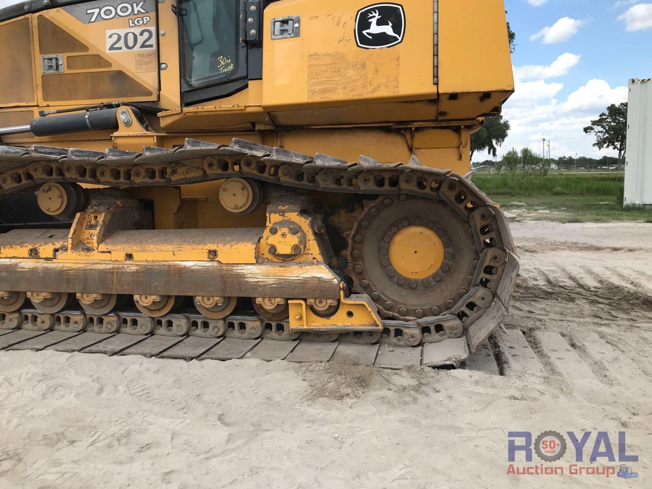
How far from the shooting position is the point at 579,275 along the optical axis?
6.62m

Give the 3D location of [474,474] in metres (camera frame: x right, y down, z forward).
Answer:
(0.68, 1.05, 2.16)

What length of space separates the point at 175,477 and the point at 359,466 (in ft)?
2.80

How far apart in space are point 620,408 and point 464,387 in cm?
88

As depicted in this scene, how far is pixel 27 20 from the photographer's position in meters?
4.62

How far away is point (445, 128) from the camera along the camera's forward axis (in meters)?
3.91

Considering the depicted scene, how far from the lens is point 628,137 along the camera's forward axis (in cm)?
1534

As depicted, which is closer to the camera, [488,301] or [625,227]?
[488,301]

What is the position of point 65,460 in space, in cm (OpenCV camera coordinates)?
(-128, 106, 232)

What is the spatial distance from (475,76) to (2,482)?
142 inches

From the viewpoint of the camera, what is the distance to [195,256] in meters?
3.77

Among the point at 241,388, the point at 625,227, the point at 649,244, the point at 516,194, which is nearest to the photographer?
the point at 241,388

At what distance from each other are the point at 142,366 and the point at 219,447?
1257mm

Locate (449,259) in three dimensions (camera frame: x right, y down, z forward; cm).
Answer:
(96, 12, 368)

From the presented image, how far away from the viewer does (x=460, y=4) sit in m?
3.38

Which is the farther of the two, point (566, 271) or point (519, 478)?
point (566, 271)

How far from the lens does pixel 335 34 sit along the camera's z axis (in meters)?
3.54

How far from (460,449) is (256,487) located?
39.9 inches

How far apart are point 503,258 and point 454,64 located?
144 cm

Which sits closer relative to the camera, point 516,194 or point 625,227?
point 625,227

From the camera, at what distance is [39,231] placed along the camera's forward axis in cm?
427

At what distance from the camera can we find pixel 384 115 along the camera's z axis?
3.75 m

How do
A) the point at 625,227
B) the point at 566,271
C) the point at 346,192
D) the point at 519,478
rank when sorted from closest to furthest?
1. the point at 519,478
2. the point at 346,192
3. the point at 566,271
4. the point at 625,227
